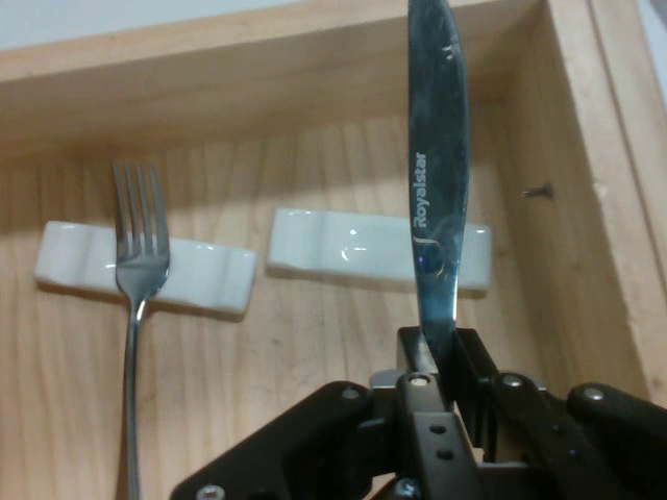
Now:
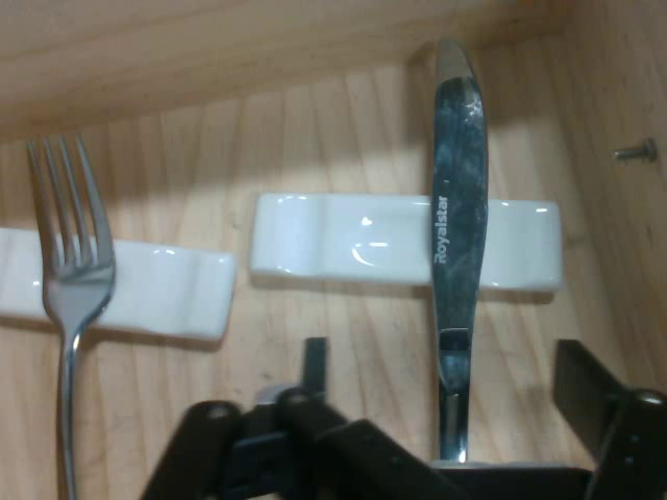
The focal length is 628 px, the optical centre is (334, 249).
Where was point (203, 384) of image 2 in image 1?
[229, 345]
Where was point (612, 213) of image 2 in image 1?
[529, 234]
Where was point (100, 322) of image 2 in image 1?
[157, 296]
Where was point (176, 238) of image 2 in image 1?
[213, 237]
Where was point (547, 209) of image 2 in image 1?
[484, 231]
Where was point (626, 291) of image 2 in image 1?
[537, 290]
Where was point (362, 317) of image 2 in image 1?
[347, 302]
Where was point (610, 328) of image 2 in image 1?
[524, 317]
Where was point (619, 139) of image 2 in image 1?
[533, 182]
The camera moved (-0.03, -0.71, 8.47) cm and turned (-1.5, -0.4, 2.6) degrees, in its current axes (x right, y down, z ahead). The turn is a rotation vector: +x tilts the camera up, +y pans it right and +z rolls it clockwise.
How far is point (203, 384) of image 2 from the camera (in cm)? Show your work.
In image 1: (229, 345)
Lens distortion: small
With the camera's turn undone = (229, 345) rotated by (1.5, 0.4, -2.6) degrees = (238, 333)
Parallax in y = 333 - 384 = -51 px
Pixels from centre = 333 - 249 = 84 px
Depth = (focal length * move down - pixels from centre * move ahead) / parallax = (628 * (-0.71) - 84 * 8.47) / (-51) = (-445.88 - 711.48) / (-51) = -1157.36 / (-51) = 22.7 cm
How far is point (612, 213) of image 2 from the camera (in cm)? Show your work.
In image 1: (529, 234)
Lens distortion: small
With the camera's turn undone = (529, 234) rotated by (1.5, 0.4, -2.6) degrees = (533, 209)
Parallax in x = 533 - 612 = -79 px
Pixels from centre = 533 - 334 = 199 px
Depth = (focal length * move right - pixels from centre * move ahead) / parallax = (628 * (-0.03) - 199 * 8.47) / (-79) = (-18.84 - 1685.53) / (-79) = -1704.37 / (-79) = 21.6 cm
